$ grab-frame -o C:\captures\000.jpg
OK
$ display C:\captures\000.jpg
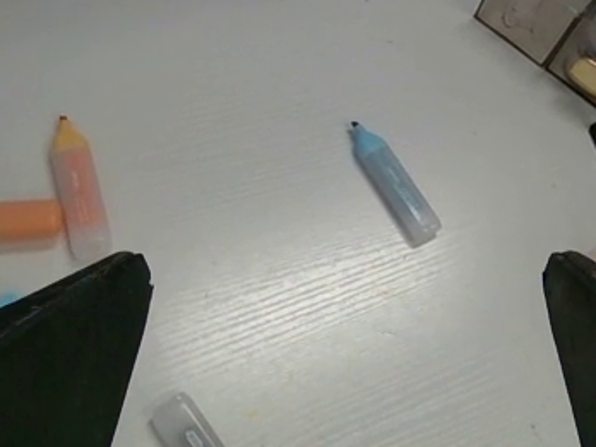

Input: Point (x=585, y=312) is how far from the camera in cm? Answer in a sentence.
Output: The camera is separated from point (x=585, y=312) by 12.1cm.
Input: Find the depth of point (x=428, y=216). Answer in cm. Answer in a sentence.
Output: Point (x=428, y=216) is at a depth of 46.2cm.
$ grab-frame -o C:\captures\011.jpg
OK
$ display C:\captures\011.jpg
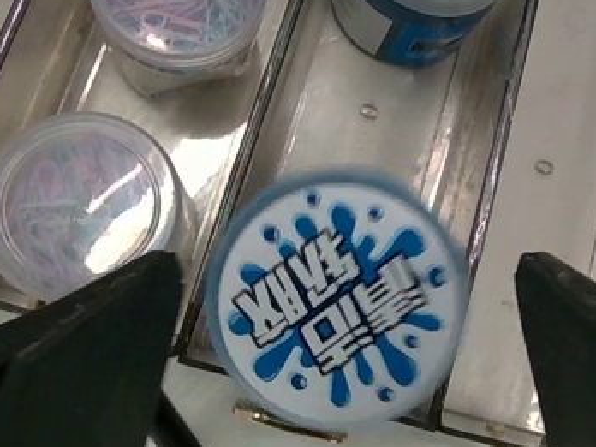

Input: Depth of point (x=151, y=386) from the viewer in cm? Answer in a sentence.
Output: Relative to the camera, point (x=151, y=386) sits at a depth of 14.1cm.
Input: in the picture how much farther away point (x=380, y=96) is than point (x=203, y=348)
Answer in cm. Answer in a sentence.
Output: The camera's distance to point (x=380, y=96) is greater than its distance to point (x=203, y=348) by 6.9cm.
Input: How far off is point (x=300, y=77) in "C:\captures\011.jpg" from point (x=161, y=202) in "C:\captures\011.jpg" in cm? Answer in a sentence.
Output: The vector from point (x=161, y=202) in "C:\captures\011.jpg" to point (x=300, y=77) in "C:\captures\011.jpg" has a length of 9.5cm.
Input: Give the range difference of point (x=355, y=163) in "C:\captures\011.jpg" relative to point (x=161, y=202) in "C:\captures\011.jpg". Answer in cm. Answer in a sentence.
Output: The depth gap between point (x=161, y=202) in "C:\captures\011.jpg" and the farther point (x=355, y=163) in "C:\captures\011.jpg" is 6.3cm.
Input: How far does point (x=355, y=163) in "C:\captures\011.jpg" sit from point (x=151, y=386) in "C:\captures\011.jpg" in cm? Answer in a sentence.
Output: Point (x=151, y=386) in "C:\captures\011.jpg" and point (x=355, y=163) in "C:\captures\011.jpg" sit about 15.3cm from each other.
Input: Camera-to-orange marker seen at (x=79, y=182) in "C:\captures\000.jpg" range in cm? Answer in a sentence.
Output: The orange marker seen at (x=79, y=182) in "C:\captures\000.jpg" has a depth from the camera of 42.4cm.
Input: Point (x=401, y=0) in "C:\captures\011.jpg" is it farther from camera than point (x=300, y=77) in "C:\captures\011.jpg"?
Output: no
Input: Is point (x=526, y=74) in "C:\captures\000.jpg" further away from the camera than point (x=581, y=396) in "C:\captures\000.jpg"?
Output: yes
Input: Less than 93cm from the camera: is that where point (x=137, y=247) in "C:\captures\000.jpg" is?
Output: yes
